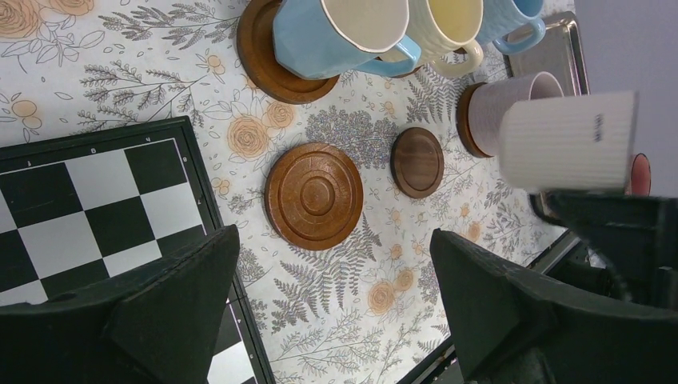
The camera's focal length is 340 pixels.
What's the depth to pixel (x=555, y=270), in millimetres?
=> 622 mm.
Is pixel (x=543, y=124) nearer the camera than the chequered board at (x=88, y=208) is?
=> No.
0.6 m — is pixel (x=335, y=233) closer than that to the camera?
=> Yes.
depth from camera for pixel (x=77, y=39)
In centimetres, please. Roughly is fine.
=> 25 cm.
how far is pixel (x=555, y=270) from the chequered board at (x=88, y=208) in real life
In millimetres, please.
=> 698 mm.
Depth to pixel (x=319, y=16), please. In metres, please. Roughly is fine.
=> 0.23 m.
